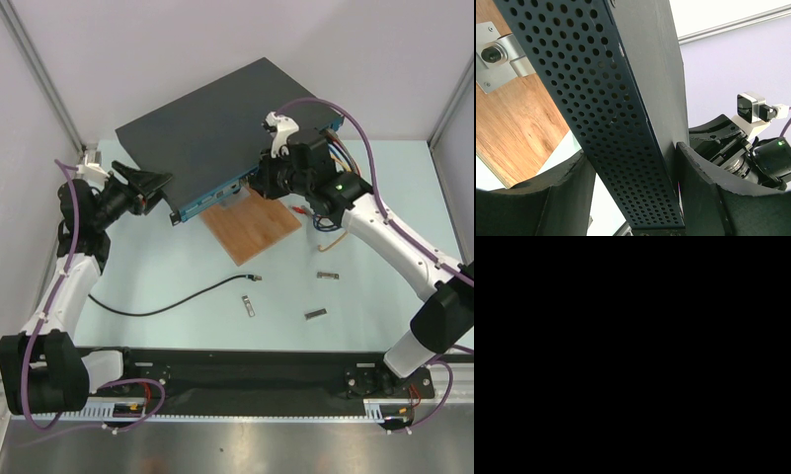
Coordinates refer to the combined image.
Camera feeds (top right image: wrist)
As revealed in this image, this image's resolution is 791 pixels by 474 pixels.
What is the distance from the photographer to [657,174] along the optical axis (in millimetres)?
118

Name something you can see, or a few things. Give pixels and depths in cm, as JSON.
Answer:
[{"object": "metal bracket", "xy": [498, 54], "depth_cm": 32.3}]

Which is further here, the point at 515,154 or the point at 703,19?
the point at 703,19

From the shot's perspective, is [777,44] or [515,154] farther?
[777,44]

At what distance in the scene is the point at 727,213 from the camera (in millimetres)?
58

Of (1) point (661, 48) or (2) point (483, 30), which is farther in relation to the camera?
(2) point (483, 30)

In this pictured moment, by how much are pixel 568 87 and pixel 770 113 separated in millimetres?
310

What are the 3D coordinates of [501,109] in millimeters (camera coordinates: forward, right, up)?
(362, -231, 14)

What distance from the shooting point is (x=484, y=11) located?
368mm

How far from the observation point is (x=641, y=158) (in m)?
0.112

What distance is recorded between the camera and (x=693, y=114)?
0.919 metres

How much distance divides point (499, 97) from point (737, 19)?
0.933 metres

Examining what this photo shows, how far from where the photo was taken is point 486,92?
0.337m

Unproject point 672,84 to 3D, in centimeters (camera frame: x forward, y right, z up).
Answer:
(20.4, 3.9, 3.4)

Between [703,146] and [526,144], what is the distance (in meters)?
0.326

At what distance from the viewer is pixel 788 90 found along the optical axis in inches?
32.07

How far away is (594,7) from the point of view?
0.074 metres

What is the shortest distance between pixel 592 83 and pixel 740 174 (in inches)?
13.04
